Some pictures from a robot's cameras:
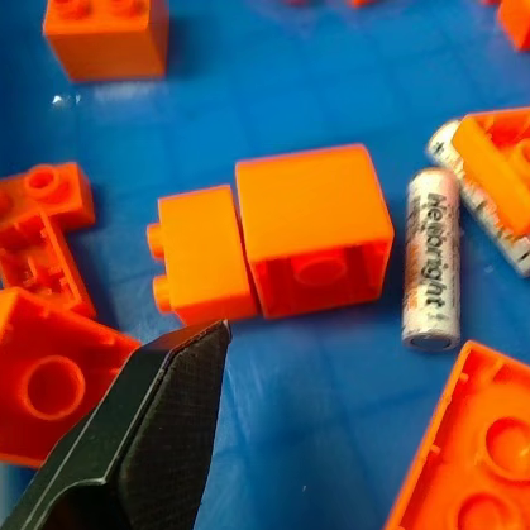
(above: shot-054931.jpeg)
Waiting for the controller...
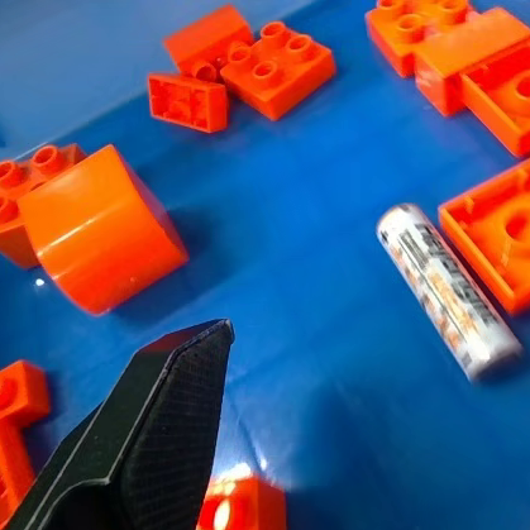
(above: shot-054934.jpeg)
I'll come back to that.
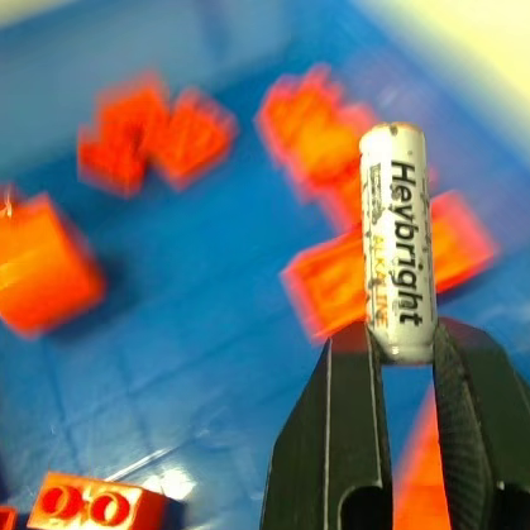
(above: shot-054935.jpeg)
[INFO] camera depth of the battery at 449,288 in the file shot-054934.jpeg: 120 mm
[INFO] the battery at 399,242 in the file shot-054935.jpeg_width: 14 mm
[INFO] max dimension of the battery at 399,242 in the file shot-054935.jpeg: 50 mm
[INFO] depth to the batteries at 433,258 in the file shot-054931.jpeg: 128 mm
